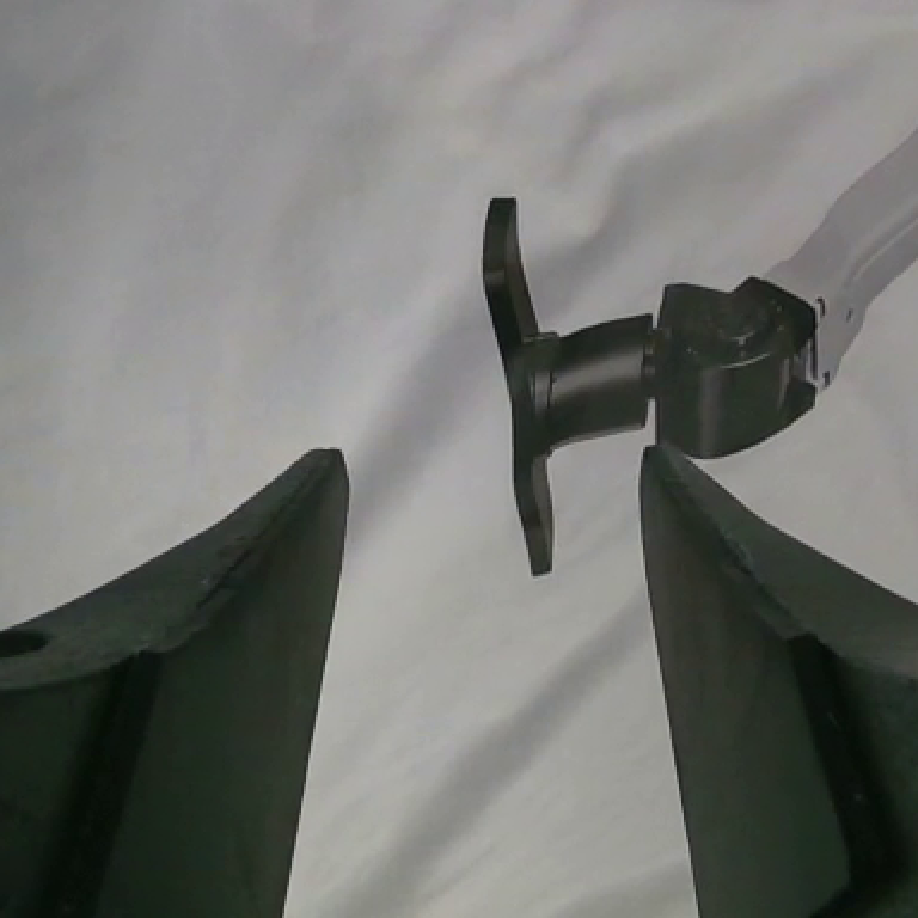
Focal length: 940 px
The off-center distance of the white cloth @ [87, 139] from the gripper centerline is 85 millimeters left.
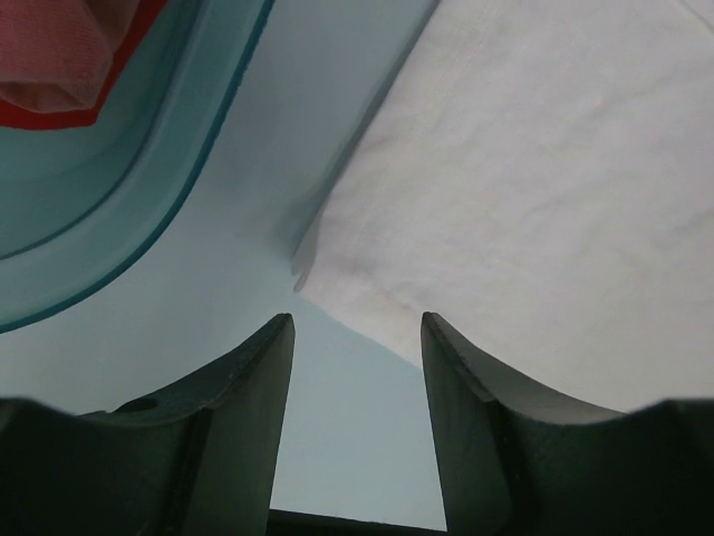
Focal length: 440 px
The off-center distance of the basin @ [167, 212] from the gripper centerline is 72 millimeters left.
